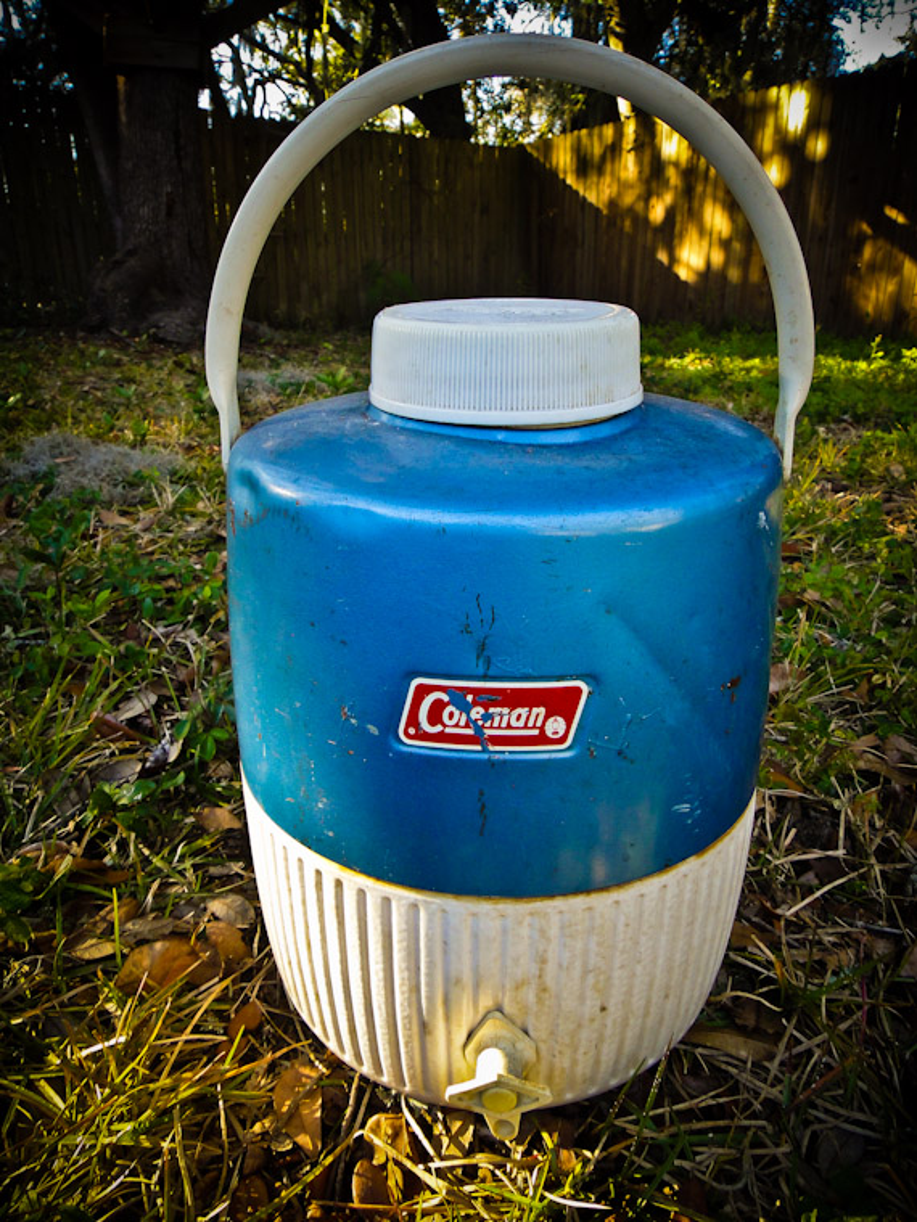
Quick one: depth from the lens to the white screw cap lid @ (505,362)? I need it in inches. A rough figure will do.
~19 in

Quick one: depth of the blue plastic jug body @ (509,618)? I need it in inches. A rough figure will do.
~17 in

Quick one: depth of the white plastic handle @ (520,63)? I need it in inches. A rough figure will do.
~19 in

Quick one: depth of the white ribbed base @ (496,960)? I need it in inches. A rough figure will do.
~19 in

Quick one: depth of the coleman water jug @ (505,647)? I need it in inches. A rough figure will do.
~17 in

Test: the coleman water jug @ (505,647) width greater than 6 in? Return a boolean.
true

